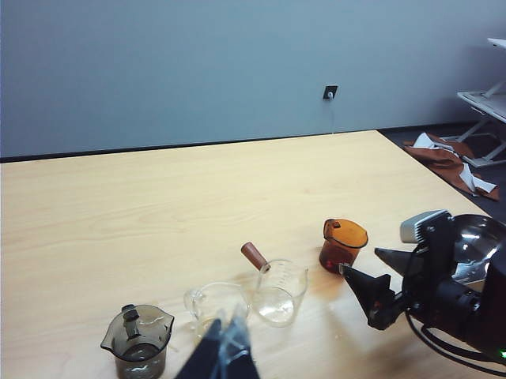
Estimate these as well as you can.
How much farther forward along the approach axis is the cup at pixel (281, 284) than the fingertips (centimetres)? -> 30.5 cm
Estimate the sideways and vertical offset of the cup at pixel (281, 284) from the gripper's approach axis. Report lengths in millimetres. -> 37 mm to the right, 274 mm down
